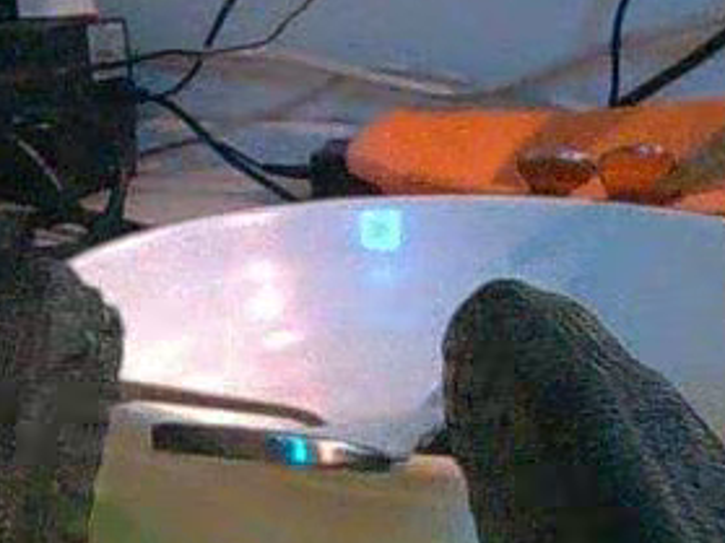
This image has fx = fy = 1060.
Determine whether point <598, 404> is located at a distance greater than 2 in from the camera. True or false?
true

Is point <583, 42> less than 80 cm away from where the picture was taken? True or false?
true

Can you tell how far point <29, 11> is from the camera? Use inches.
24.5 in

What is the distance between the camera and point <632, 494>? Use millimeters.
71 mm

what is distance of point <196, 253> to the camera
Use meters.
0.252 m

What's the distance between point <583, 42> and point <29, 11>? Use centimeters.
32.6 cm

